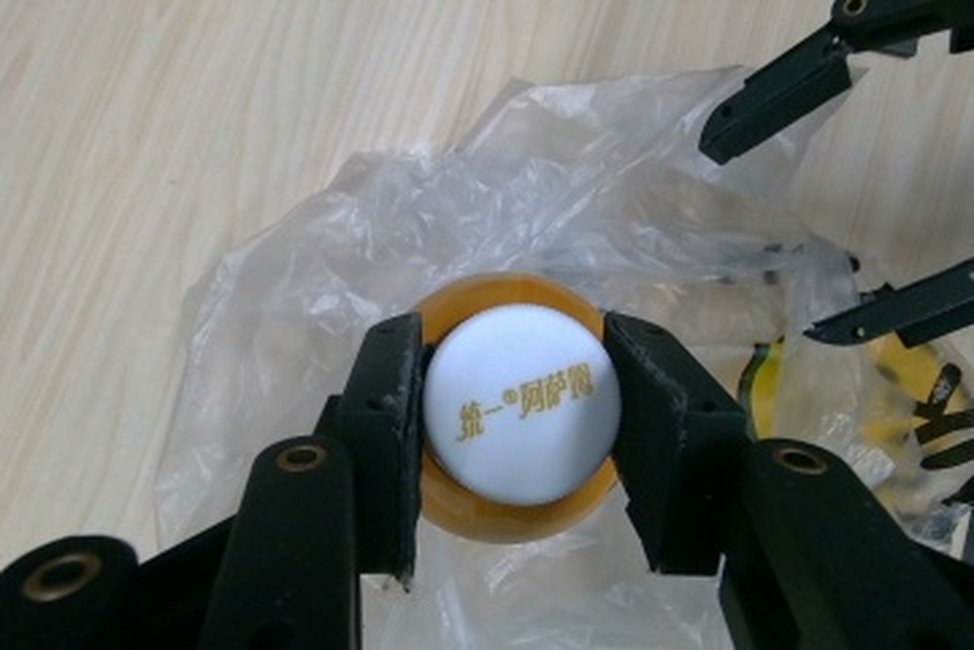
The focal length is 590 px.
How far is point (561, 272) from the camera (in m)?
0.253
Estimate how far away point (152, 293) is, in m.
0.271
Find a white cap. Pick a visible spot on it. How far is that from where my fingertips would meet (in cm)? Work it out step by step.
Where the fingertips would meet: pixel (512, 364), depth ≈ 11.4 cm
White cap: pixel (520, 391), depth ≈ 9.1 cm
Ahead = object depth - fingertip depth = 9.1 - 11.4 = -2.3 cm
Right of the fingertips ≈ -0.1 cm
Down from the fingertips ≈ 0.3 cm
Total distance = √(ahead² + right² + down²) = √((-2.3)² + (-0.1)² + 0.3²) = 2.3 cm
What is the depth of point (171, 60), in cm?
28.6
